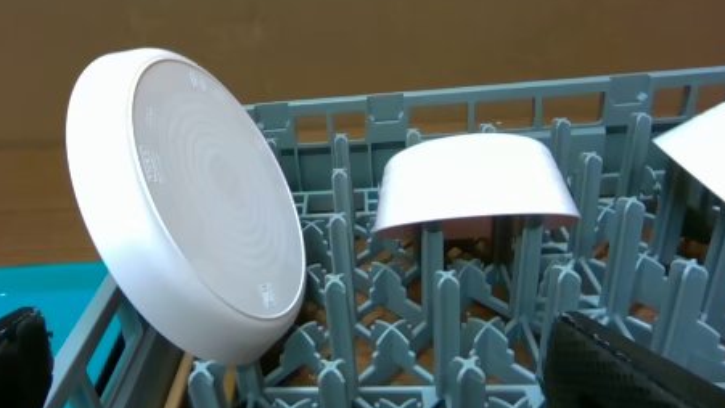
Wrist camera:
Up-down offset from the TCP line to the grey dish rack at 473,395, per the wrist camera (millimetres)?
96 down
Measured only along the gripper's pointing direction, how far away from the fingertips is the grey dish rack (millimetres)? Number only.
68
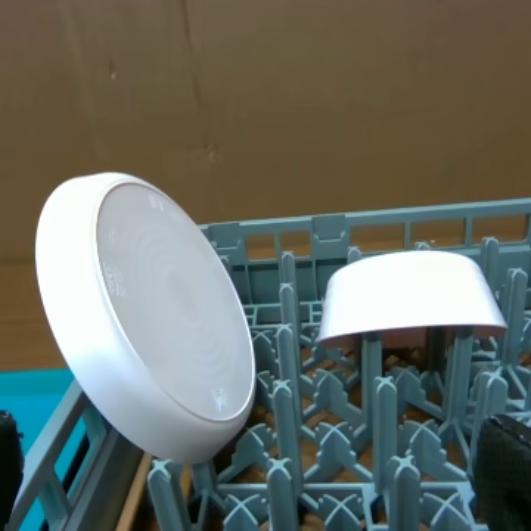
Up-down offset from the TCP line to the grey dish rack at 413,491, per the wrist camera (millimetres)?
95 down
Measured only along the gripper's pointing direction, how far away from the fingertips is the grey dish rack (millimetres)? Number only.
68
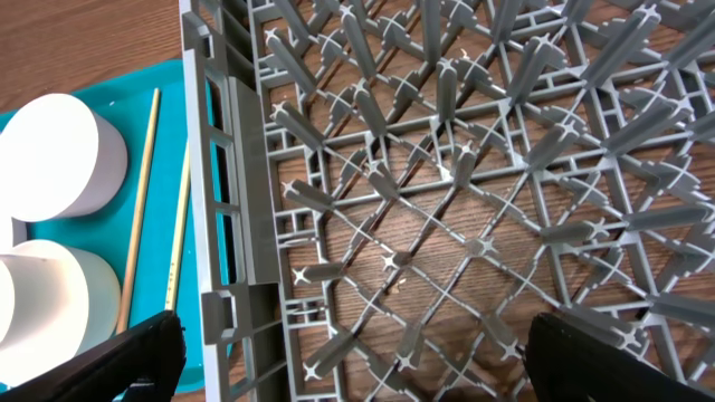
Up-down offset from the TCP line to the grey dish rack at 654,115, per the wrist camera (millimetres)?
32 up
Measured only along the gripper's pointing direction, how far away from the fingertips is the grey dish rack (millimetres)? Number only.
124
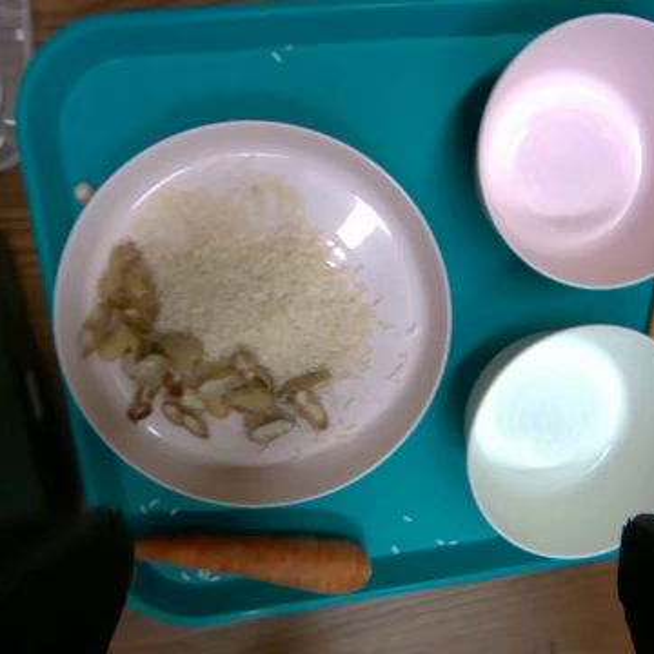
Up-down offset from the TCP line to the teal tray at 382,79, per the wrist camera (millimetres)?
55 up
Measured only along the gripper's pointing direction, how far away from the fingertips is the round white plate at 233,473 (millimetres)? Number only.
172
